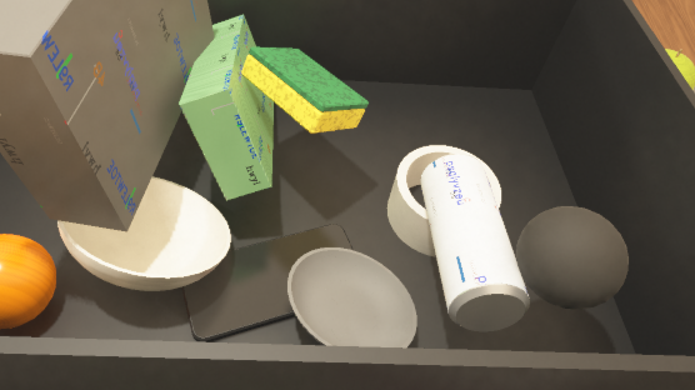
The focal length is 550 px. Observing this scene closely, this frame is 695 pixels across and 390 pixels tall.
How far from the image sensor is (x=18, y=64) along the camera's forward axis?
254mm

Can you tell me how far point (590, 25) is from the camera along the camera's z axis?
0.55m

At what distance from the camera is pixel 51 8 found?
0.27m

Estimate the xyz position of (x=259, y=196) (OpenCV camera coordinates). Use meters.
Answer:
(-0.084, 0.001, 0.523)

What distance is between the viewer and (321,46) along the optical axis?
0.60 m

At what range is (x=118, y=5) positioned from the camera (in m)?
0.32

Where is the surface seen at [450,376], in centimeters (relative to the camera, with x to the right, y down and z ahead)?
(5.0, 8.9, 28.6)

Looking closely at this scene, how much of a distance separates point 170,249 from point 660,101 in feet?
1.36

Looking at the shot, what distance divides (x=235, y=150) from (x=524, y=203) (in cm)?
29.8

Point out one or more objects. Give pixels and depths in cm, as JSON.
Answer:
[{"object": "can", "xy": [471, 245], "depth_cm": 39.0}, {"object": "bowl", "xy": [350, 300], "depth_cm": 45.6}, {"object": "sponge", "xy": [304, 89], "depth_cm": 41.1}, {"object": "phone", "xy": [253, 284], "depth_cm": 45.9}]

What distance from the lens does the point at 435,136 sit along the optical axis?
1.972 feet

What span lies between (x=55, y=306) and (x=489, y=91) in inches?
19.80

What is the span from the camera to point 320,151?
56.7 cm

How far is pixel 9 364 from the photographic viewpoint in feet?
0.84
